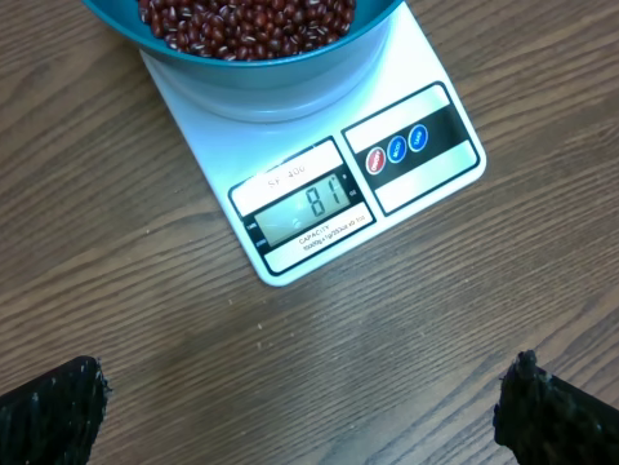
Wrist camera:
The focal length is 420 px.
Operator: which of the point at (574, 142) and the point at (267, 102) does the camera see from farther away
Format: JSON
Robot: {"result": "point at (574, 142)"}
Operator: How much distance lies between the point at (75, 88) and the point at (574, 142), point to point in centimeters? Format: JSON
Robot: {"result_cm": 32}
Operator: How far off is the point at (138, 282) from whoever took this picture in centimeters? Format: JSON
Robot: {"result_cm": 25}
